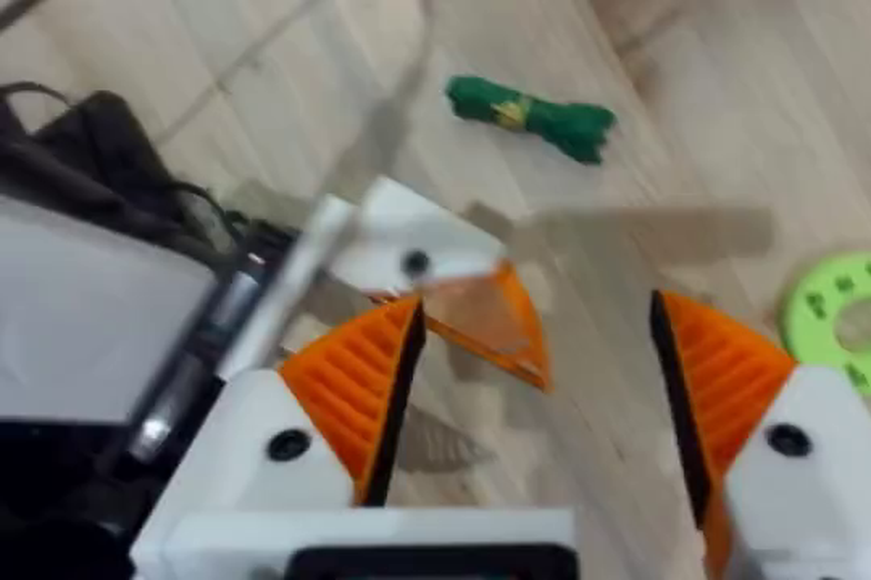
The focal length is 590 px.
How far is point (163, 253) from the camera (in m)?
0.187
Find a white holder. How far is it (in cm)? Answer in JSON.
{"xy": [412, 242], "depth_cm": 21.0}
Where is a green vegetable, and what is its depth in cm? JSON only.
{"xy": [531, 113], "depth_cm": 34.8}
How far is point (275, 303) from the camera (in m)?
0.195
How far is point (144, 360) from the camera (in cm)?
18.6
